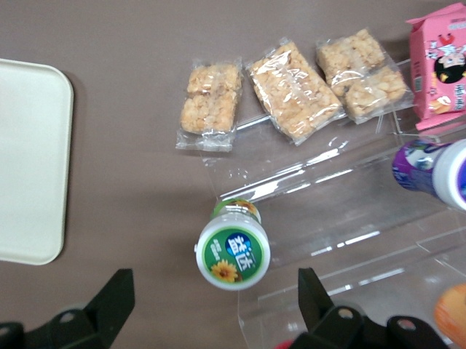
Leave the leftmost of the two items and take the other. Which one gets taken, the green gum seen at x=233, y=251 or the blue-lidded canister seen at x=437, y=173? Answer: The blue-lidded canister.
Which half, bottom or top, does the cream tray seen at x=29, y=160 occupy after the frame is given a three-quarter turn clockwise? Answer: Bottom.
Does a band rising from the image's bottom edge touch the green gum seen at x=233, y=251 before it touches the blue-lidded canister seen at x=437, y=173? Answer: Yes.
If the blue-lidded canister seen at x=437, y=173 and the green gum seen at x=233, y=251 traded places in a tray, with the green gum seen at x=233, y=251 moving to where the blue-lidded canister seen at x=437, y=173 is, which way in the image would the green gum seen at x=233, y=251 move, right or left? Answer: Right.
Suppose the planner flips the frame vertically. Which side, right or left, holds the cream tray seen at x=29, y=160? Answer: Left.
